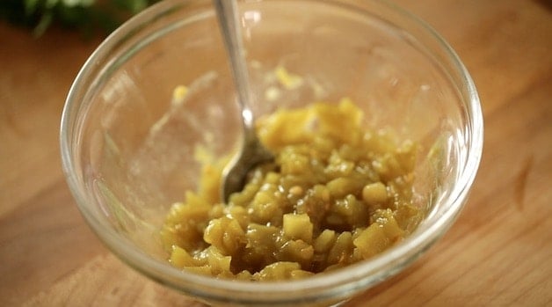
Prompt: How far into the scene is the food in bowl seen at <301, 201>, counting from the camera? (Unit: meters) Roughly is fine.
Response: 0.32

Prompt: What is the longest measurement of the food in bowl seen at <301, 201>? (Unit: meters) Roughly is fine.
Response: 0.08

